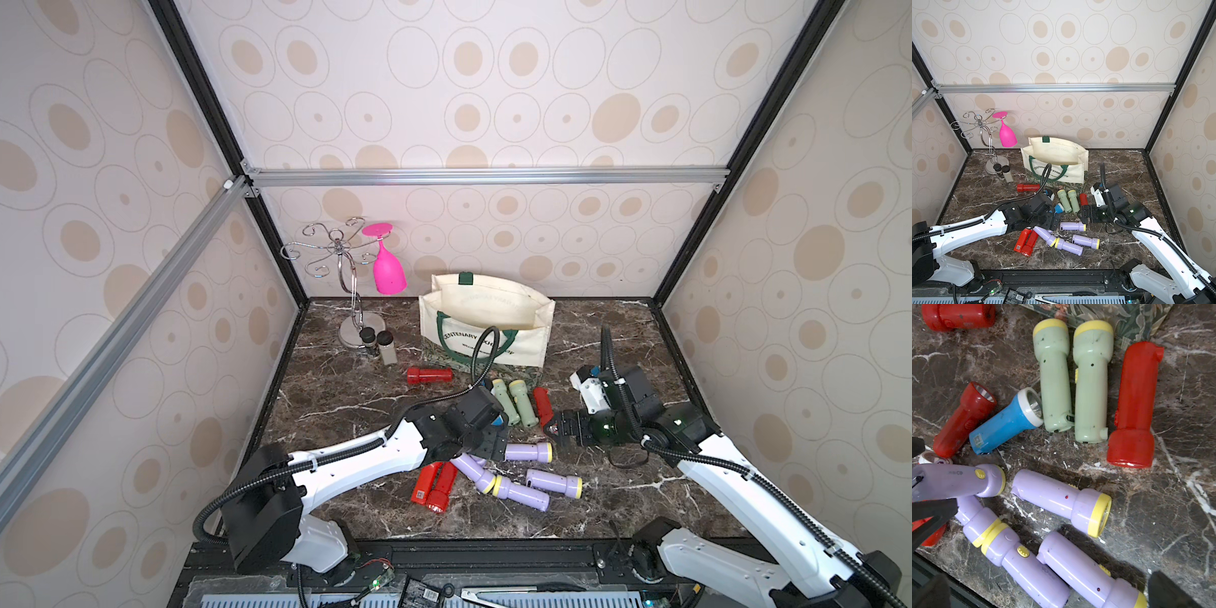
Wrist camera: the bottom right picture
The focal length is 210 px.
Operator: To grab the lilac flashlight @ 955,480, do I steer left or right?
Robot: left
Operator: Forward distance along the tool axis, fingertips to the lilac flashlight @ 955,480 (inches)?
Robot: 5.5 inches
